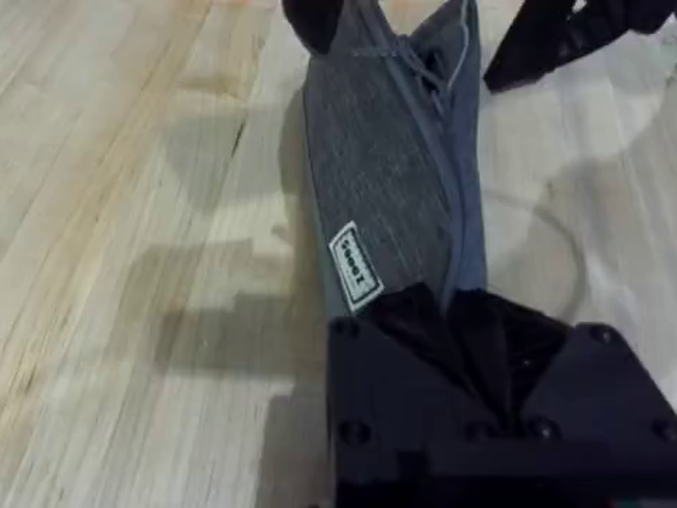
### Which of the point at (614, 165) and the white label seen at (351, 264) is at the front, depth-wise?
the white label seen at (351, 264)

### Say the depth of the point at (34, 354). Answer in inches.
8.8 in

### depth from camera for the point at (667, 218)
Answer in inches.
14.4 in

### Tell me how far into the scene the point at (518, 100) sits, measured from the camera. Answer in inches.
15.8 in

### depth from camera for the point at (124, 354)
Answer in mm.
232 mm

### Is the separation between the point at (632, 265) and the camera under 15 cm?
no

